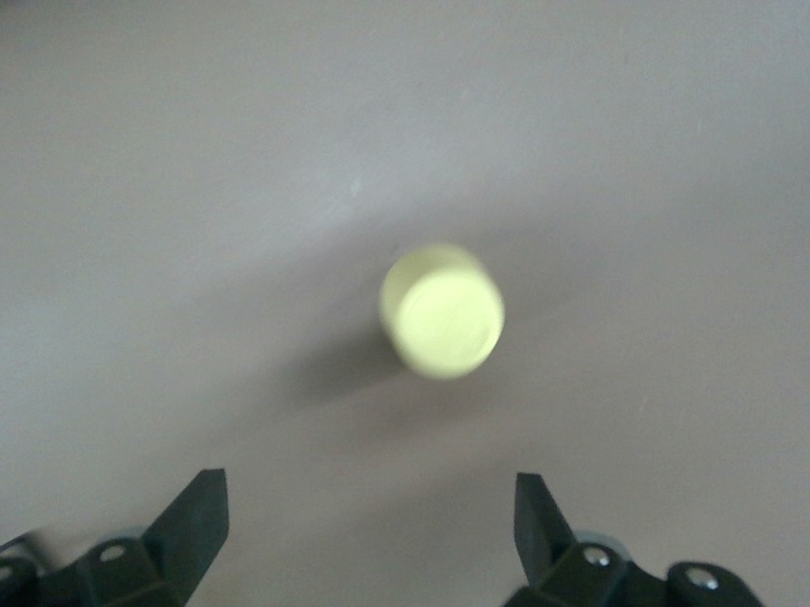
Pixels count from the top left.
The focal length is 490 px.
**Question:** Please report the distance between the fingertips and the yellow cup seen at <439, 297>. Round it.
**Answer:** roughly 4 inches

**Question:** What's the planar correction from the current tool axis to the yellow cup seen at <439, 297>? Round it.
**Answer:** 1 inch right and 2 inches up

